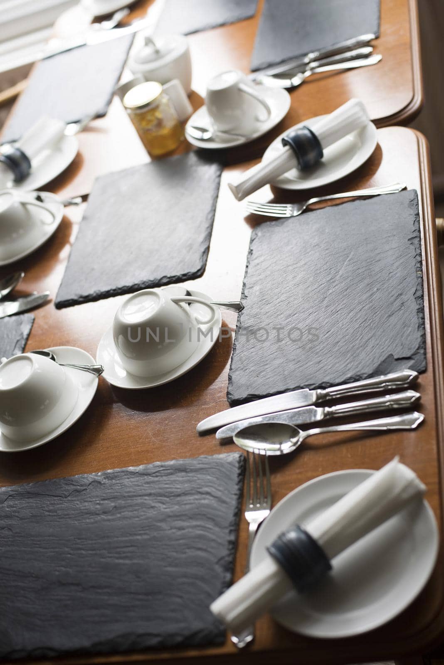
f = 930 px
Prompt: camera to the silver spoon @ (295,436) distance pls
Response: 0.923 m

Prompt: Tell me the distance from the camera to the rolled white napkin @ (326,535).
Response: 0.805 m

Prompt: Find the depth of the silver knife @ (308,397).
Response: 0.951 m

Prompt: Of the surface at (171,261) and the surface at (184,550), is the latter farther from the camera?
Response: nope

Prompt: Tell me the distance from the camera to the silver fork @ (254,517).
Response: 0.888 m

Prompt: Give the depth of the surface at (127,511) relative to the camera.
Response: 0.943 m

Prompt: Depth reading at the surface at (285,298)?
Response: 1.077 m

